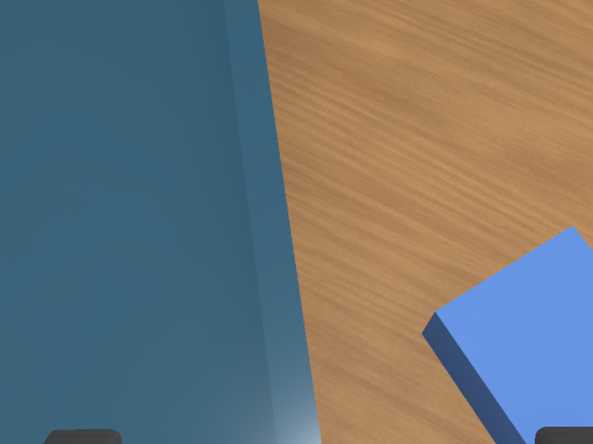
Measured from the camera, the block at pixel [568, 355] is 12.0 cm away.
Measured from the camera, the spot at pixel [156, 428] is 13.1 cm away.
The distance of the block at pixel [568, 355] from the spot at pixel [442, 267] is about 3.3 cm.
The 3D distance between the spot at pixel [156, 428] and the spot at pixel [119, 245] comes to 3.7 cm.
